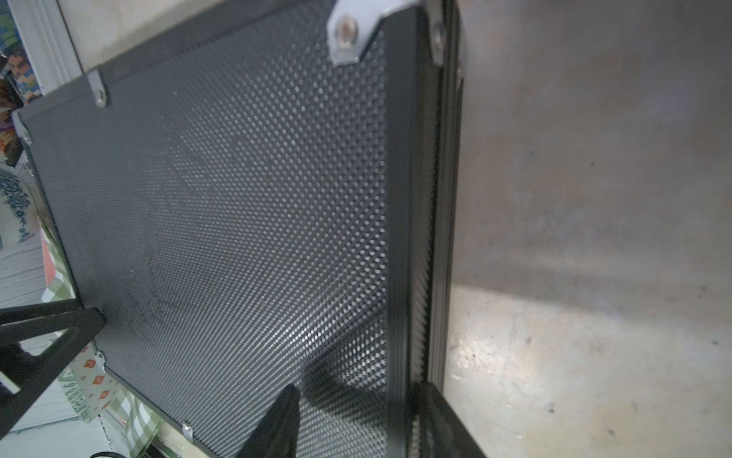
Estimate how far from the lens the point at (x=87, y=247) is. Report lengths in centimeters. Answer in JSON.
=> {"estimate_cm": 17.2}
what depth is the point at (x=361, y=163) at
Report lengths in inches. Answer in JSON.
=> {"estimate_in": 2.8}
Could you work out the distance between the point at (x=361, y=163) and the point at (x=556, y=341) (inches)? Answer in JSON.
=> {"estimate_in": 4.2}
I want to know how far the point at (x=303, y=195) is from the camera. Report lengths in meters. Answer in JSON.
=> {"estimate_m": 0.081}
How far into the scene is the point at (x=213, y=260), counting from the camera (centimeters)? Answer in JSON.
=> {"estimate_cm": 10.8}
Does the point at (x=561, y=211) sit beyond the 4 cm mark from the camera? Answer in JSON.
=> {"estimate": true}
